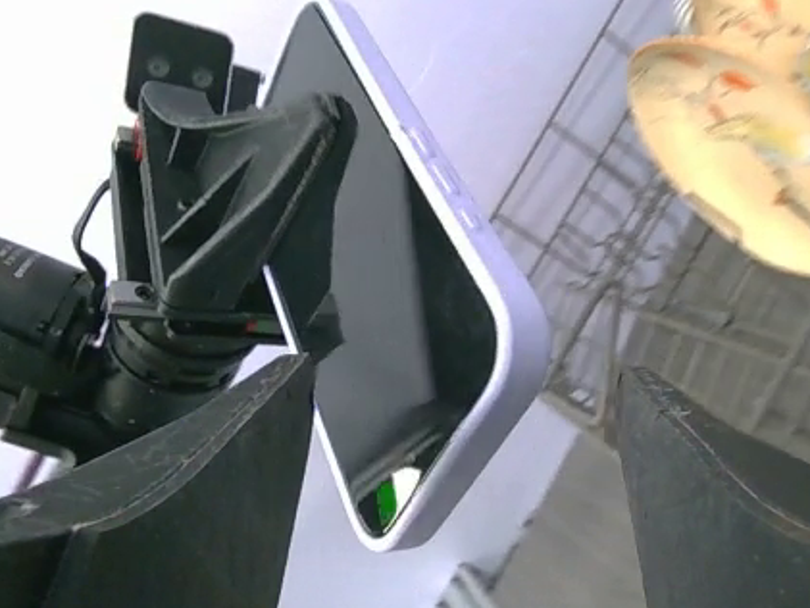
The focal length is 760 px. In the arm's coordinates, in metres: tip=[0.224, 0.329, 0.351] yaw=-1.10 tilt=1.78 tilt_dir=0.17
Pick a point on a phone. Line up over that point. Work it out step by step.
Phone: pixel (431, 343)
Where the gripper would land: (462, 386)
Offset right in the image ≈ -0.001 m
Offset up in the image ≈ 0.009 m
Image right, in the arm's axes = (cos(yaw), sin(yaw)) = (cos(-1.10), sin(-1.10)) = (0.454, -0.891)
Image up, in the arm's axes = (-sin(yaw), cos(yaw)) = (0.891, 0.454)
Move = offset right × image right + offset up × image up = -0.001 × (0.454, -0.891) + 0.009 × (0.891, 0.454) = (0.008, 0.005) m
Target = tip + move = (0.224, 0.329) + (0.008, 0.005) = (0.232, 0.334) m
Length of the move = √(0.008² + 0.005²) = 0.009 m
Already lined up (within 0.02 m)? 0.009 < 0.02, so yes
